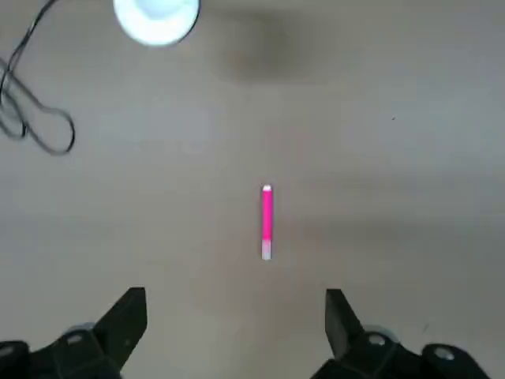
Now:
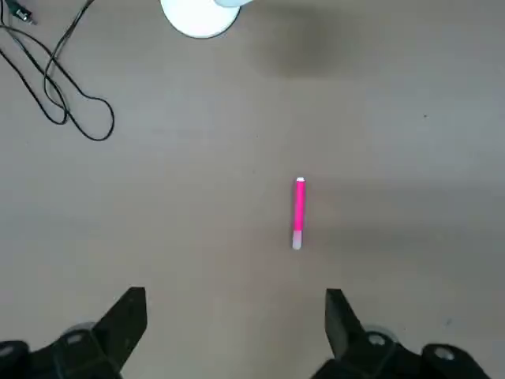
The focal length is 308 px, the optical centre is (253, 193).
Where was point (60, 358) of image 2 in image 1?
on the gripper
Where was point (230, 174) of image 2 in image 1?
[196, 185]
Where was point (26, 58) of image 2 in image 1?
out of view
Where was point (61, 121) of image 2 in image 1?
[19, 135]
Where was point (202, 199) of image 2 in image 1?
[168, 210]
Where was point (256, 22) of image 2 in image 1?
[215, 27]
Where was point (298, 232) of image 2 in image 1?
[267, 242]
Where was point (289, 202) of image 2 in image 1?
[257, 211]
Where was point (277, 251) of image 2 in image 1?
[247, 261]
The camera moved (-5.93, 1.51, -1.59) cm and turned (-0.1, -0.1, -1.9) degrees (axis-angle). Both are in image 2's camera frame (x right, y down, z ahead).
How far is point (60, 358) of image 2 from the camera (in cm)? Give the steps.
Same point in image 1: it moves with the camera, so can't triangulate
Estimated depth ≈ 8.7 cm
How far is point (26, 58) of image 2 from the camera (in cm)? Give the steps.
Same point in image 1: out of view, so can't triangulate
Estimated depth ≈ 54.7 cm
